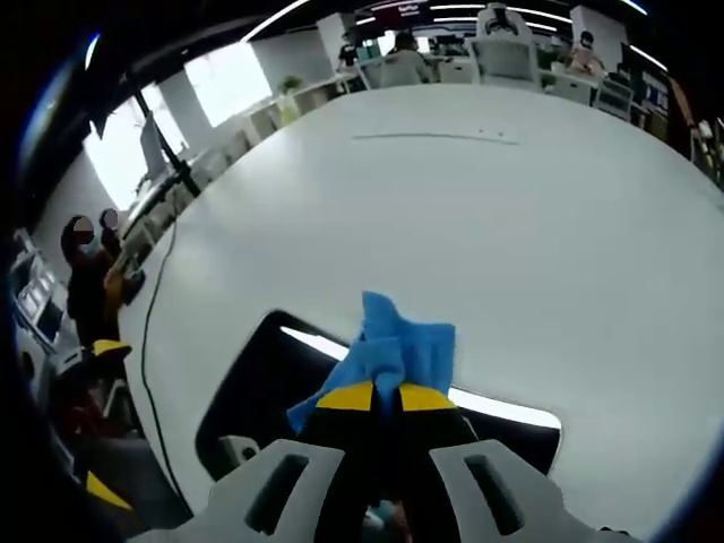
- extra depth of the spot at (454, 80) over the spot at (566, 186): 147.3 cm
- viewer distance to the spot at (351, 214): 24.4 cm
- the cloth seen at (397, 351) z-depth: 11.0 cm
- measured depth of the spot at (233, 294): 22.1 cm
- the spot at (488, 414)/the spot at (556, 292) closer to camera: the spot at (488, 414)
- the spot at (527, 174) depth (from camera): 22.0 cm
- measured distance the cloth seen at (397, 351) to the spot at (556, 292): 12.8 cm
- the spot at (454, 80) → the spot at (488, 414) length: 267.3 cm
